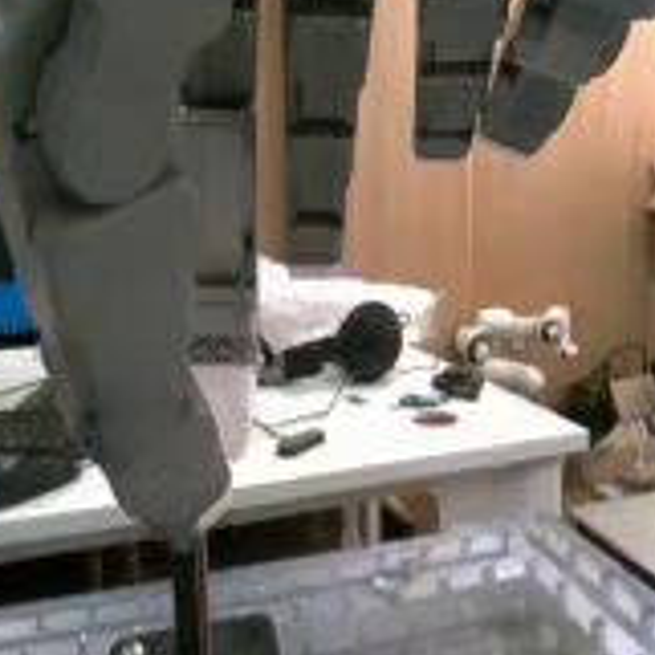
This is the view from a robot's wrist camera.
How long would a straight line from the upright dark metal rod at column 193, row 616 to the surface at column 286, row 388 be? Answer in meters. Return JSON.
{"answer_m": 0.71}
